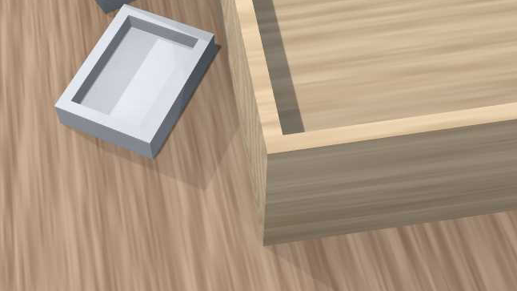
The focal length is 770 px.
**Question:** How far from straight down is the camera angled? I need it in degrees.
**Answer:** 31

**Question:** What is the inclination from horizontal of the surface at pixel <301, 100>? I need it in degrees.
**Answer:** 0

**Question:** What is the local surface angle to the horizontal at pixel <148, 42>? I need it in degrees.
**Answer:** 0

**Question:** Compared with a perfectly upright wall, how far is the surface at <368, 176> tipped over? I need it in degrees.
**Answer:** 0

